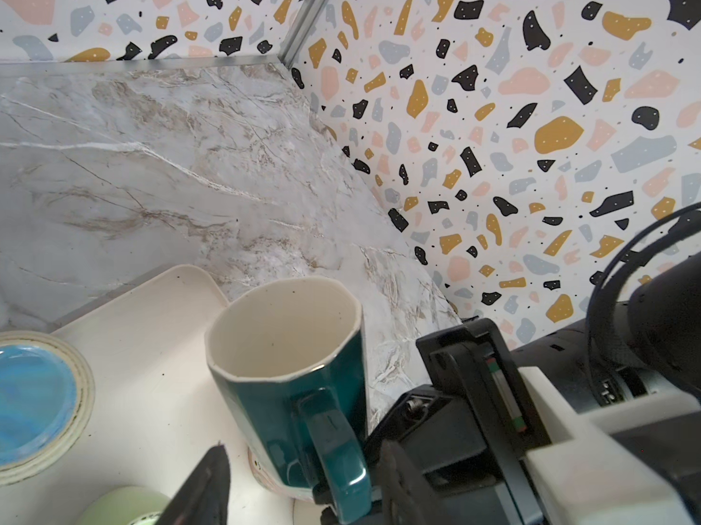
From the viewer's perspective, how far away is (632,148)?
0.606 meters

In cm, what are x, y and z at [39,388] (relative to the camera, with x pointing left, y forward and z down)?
(19.4, 17.4, 7.3)

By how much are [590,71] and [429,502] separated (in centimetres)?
71.3

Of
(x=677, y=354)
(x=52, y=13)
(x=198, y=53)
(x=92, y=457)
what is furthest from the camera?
(x=198, y=53)

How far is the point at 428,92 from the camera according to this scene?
69.1cm

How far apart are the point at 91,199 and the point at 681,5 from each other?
0.812 m

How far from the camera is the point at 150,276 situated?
0.351m

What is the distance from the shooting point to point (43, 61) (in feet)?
1.273

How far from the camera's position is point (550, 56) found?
1.974 ft

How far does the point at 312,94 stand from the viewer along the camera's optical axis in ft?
2.588

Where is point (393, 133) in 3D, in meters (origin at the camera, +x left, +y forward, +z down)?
(-0.087, 0.748, -0.263)

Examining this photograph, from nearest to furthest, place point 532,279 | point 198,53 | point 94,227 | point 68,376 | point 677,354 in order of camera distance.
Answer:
point 677,354
point 68,376
point 94,227
point 198,53
point 532,279

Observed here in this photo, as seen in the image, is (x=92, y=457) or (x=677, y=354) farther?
(x=92, y=457)

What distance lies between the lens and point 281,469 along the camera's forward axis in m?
0.146

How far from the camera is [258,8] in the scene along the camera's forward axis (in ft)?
1.992

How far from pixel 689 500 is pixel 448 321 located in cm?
68.3

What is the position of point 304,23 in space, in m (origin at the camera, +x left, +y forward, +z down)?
(0.103, 0.711, -0.475)

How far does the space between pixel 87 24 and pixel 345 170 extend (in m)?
0.466

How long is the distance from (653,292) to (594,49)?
576mm

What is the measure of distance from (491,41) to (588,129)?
0.216m

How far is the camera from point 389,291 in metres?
0.639

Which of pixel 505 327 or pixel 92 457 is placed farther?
pixel 505 327
